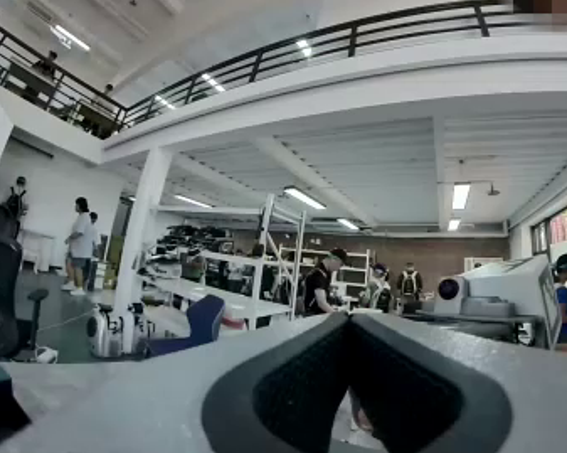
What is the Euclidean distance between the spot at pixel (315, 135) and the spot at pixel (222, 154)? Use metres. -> 1.599 m
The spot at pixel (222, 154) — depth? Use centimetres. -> 380.6 cm
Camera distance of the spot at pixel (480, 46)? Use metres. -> 1.161 m
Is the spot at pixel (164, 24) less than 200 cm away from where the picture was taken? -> no
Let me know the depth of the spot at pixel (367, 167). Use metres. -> 3.337 m
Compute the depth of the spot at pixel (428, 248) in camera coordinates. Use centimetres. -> 549.0 cm
